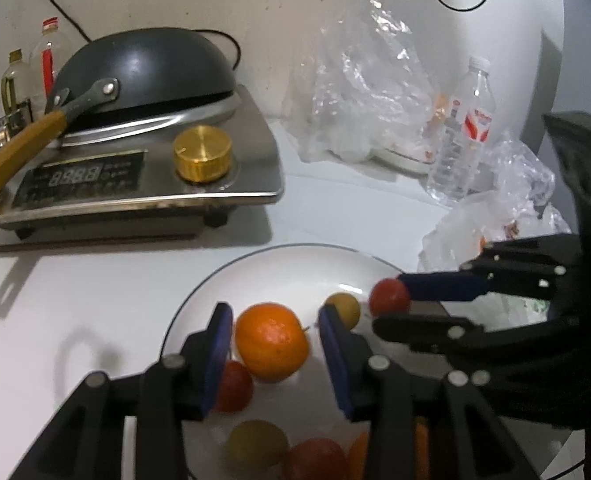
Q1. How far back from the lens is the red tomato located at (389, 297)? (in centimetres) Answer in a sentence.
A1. From the lens, the red tomato located at (389, 297) is about 14.1 cm away.

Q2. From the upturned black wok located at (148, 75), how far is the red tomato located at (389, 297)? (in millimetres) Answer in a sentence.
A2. The upturned black wok located at (148, 75) and the red tomato located at (389, 297) sit about 306 mm from each other.

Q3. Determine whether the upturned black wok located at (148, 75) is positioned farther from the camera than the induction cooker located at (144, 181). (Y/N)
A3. Y

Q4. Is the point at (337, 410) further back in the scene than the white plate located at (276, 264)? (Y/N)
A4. N

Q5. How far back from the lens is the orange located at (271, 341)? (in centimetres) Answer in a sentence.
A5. The orange located at (271, 341) has a depth from the camera of 11.4 cm.

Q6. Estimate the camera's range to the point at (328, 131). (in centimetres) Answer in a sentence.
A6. The point at (328, 131) has a depth from the camera of 35.8 cm.

